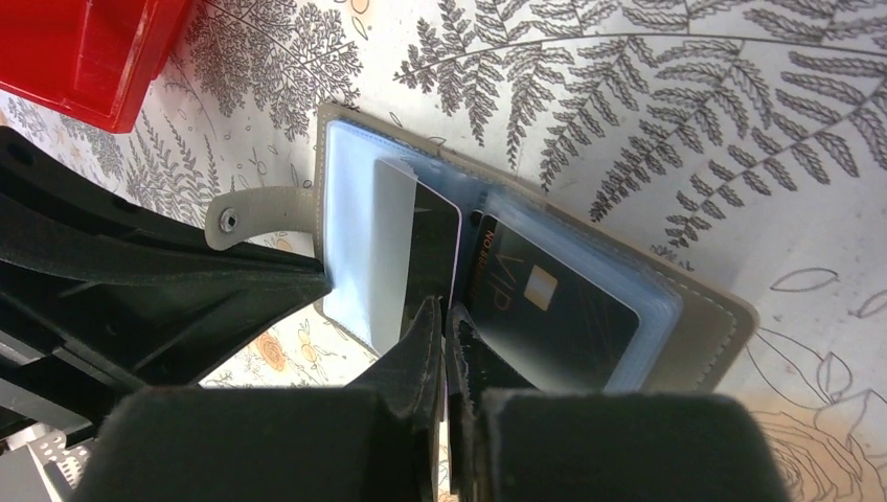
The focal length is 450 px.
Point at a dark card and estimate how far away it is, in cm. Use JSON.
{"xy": [559, 328], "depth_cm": 13.1}
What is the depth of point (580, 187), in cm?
12.8
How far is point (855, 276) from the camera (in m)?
0.098
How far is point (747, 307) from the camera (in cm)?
11.2
